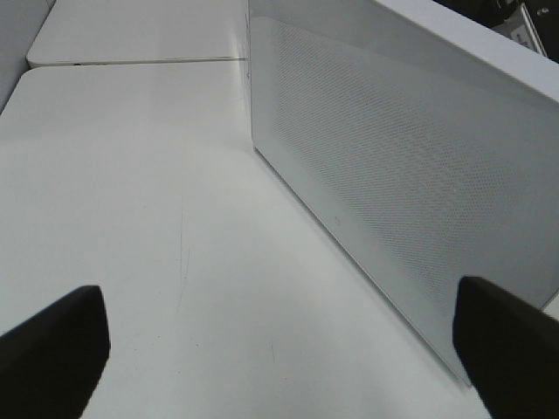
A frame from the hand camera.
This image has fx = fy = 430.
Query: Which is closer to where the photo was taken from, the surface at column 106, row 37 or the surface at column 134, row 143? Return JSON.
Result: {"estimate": "surface at column 134, row 143"}
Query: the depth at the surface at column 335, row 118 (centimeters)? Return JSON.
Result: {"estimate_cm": 35.8}
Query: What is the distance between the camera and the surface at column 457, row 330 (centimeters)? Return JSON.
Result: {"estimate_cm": 11.9}
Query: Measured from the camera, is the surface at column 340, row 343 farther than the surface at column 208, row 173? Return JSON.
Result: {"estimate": false}
